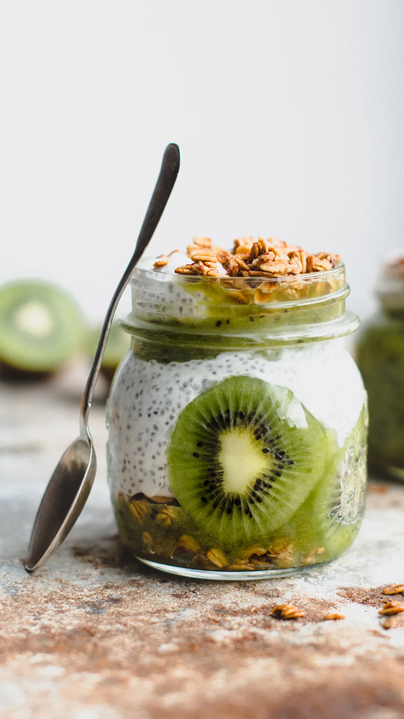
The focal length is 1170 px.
Prompt: What's the camera's distance to the surface at (125,472)? [centimetres] Leave out the unit.
Response: 35.3

Prompt: depth of the glass jar at (236,423)
[centimetres] Leave out the unit.
Response: 33.5

Prompt: the depth at the kiwi white core at (240,461)? [centimetres] Leave out the unit.
Response: 33.5

